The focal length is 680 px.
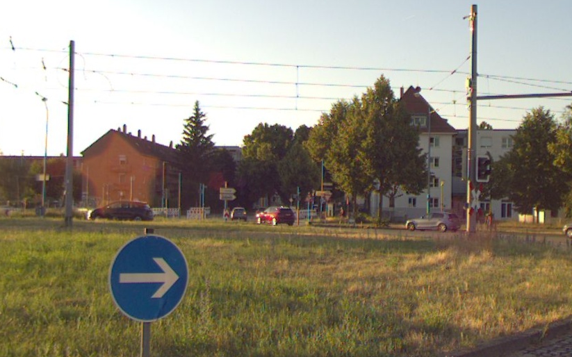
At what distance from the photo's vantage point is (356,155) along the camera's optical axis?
186 feet

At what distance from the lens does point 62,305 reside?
6920 mm

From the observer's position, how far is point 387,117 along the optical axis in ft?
197

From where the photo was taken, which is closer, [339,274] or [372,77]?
[339,274]

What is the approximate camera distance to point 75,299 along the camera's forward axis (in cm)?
745

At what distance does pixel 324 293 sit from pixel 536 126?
54600 millimetres

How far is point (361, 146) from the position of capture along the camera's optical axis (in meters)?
56.3

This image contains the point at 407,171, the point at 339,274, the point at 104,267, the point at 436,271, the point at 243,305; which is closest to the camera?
the point at 104,267

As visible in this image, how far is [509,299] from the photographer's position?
27.7 feet

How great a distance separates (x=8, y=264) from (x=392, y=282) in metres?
5.62

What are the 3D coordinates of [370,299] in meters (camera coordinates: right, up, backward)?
(1.04, -1.42, -8.30)

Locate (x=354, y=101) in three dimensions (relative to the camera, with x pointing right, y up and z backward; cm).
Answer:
(586, 633, -5802)

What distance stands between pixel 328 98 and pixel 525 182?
22104 millimetres

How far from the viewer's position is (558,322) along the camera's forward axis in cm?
725

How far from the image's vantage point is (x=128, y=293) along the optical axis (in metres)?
4.81

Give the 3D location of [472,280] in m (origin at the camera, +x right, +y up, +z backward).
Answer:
(2.95, -1.56, -10.66)

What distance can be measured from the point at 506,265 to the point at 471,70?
14308 millimetres

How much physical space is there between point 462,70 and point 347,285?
60.7 feet

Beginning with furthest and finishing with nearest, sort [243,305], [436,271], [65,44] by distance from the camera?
[65,44] → [436,271] → [243,305]

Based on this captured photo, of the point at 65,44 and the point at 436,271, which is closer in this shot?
the point at 436,271

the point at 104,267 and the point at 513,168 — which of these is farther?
the point at 513,168

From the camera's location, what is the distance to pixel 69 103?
33.6 meters

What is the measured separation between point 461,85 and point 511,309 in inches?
747
